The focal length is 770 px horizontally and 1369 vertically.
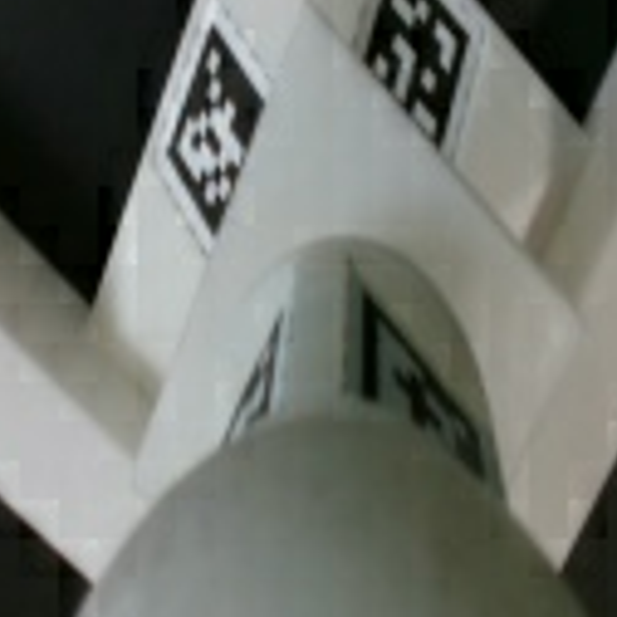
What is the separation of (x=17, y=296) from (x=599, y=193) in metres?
0.129

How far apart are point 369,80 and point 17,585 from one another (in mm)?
138

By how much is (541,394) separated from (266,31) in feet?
0.230

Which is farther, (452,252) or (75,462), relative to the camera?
(75,462)

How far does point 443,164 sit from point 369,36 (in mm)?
43

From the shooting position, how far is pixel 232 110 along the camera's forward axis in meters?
0.167

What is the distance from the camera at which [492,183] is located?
17.1 centimetres

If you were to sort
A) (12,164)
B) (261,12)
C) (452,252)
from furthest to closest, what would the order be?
(12,164) → (261,12) → (452,252)

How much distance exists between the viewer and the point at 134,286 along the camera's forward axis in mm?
181

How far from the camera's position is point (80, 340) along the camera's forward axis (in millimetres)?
181

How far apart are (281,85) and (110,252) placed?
83 millimetres

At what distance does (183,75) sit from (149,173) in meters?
0.015

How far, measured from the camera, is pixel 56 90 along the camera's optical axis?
0.599 ft

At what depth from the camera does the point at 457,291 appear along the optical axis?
0.424ft

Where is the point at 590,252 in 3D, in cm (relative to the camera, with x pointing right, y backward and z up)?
(5.9, -16.7, 0.7)

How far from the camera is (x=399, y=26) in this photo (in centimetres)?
16.6

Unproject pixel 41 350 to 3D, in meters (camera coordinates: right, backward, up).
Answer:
(-0.059, -0.168, -0.005)

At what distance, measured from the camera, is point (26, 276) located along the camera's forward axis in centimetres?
18.0

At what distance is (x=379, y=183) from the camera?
0.412ft

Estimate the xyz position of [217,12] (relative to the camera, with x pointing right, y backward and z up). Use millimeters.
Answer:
(-20, -169, 36)

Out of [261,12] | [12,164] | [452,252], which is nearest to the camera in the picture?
[452,252]

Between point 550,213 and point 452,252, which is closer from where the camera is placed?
point 452,252

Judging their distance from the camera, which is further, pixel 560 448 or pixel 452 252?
pixel 560 448
